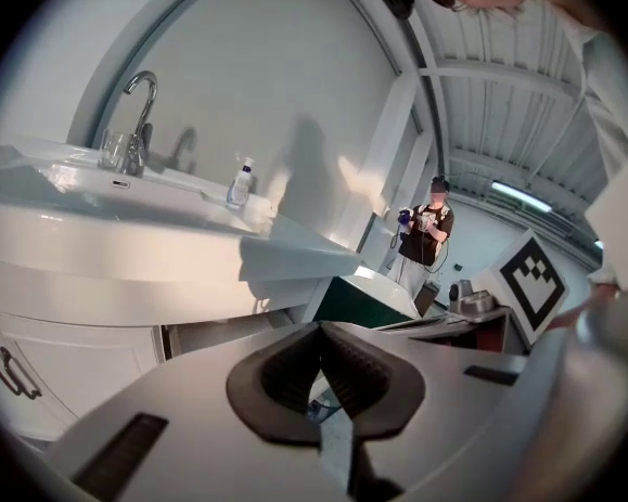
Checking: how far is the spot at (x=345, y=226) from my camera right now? The distance between the camera and the spot at (x=345, y=226) comes out to 130.8 cm.
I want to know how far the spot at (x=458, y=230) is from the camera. Along the camera's viewing axis, the spot at (x=458, y=230) is 276.4 cm out.
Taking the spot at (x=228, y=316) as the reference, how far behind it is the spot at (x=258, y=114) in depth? Measured from the camera, the spot at (x=258, y=114) sits behind the spot at (x=228, y=316) by 36.2 cm.
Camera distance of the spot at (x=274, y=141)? From the viewpoint of this photo, the spot at (x=274, y=141) is 70.5 cm away.
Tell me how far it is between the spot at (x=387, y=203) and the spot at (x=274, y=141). Taking depth into account, the spot at (x=387, y=203) and the spot at (x=274, y=141) are 159.1 cm apart.
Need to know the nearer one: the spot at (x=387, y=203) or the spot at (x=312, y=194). Looking at the spot at (x=387, y=203) and the spot at (x=312, y=194), the camera sits closer to the spot at (x=312, y=194).
